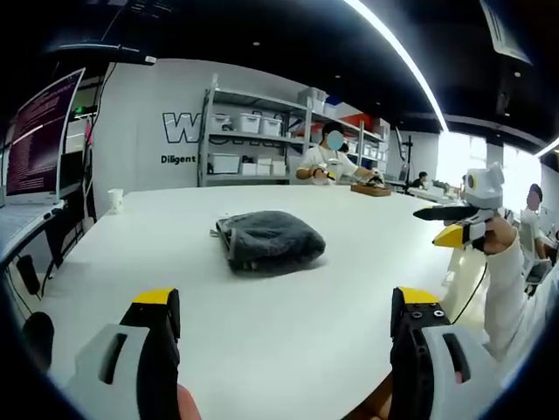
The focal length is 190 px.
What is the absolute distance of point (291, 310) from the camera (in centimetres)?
22.3

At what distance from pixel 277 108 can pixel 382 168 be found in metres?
3.44

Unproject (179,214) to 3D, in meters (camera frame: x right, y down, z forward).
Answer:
(-0.347, 0.014, 0.552)

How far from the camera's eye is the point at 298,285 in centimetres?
27.9

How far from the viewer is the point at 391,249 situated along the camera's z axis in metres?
0.42

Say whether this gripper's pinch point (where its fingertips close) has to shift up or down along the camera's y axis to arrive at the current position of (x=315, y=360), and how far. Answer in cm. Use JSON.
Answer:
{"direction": "down", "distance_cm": 10.6}

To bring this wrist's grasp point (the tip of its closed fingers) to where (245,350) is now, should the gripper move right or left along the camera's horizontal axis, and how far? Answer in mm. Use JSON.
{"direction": "left", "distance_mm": 37}

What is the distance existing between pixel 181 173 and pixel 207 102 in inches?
44.89

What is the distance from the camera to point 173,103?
6.524 ft

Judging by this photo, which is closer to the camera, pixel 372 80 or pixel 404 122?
pixel 372 80

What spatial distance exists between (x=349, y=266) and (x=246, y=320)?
229mm

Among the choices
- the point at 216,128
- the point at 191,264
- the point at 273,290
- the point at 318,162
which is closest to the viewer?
the point at 273,290

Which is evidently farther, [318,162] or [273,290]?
[318,162]

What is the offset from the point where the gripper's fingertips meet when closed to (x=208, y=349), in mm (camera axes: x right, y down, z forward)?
(-77, 97, 20)

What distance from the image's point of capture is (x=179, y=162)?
231.9cm

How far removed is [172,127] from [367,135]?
3965mm

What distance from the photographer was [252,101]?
2358 mm

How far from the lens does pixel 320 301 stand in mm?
243

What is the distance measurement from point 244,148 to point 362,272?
2.88 m

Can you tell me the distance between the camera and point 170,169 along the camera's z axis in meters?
2.26

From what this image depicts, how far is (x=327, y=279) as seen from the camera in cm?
29.7

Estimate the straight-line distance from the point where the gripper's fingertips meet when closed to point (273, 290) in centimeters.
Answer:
15.5

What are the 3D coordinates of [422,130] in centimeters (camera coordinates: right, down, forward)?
(474.1, -271.1, 453.8)

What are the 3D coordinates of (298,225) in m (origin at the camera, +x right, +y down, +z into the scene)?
(0.030, 0.029, 0.361)

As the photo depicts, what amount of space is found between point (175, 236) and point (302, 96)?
3292mm

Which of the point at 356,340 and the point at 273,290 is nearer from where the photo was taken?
the point at 356,340

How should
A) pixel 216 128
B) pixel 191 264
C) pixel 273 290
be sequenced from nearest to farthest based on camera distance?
pixel 273 290 → pixel 191 264 → pixel 216 128
